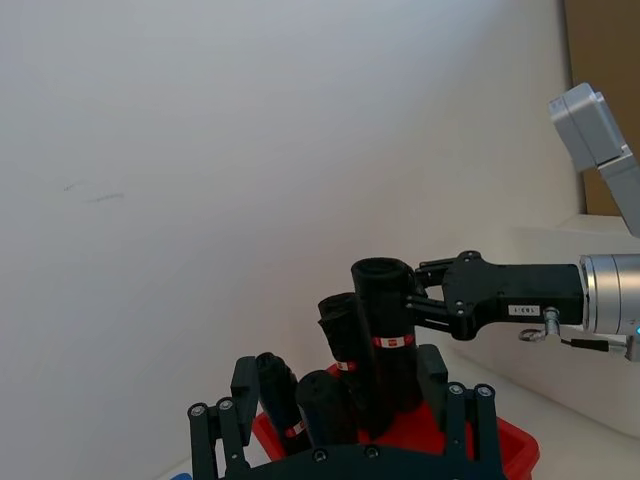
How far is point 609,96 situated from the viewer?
2.290 feet

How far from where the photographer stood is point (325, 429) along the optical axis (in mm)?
295

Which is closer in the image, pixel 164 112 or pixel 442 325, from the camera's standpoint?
pixel 442 325

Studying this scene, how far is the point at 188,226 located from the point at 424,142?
15.05 inches

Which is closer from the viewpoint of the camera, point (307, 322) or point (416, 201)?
point (307, 322)

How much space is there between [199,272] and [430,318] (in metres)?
0.30

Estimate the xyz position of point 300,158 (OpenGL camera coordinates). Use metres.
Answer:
(-0.029, 0.103, -0.537)

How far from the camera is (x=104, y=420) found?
1.511ft

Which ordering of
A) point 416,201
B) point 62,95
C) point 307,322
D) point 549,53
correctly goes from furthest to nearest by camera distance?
point 549,53 → point 416,201 → point 307,322 → point 62,95

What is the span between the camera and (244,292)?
20.58 inches

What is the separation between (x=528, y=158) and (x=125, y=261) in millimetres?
699

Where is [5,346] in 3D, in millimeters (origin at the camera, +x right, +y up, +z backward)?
(-330, -117, -407)

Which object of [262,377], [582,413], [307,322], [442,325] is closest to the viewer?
[442,325]

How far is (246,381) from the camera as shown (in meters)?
0.17

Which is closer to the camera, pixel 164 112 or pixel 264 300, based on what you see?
pixel 164 112

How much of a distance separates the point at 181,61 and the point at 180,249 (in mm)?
222

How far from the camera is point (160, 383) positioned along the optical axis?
486 millimetres

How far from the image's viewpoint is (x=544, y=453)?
1.205 ft

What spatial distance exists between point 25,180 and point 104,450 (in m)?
0.32

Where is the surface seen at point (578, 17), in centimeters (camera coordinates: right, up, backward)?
(45.9, 38.7, -69.8)

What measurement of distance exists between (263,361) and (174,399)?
20.3 centimetres

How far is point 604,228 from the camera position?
2.396 ft

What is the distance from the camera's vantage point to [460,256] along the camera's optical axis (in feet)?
1.11
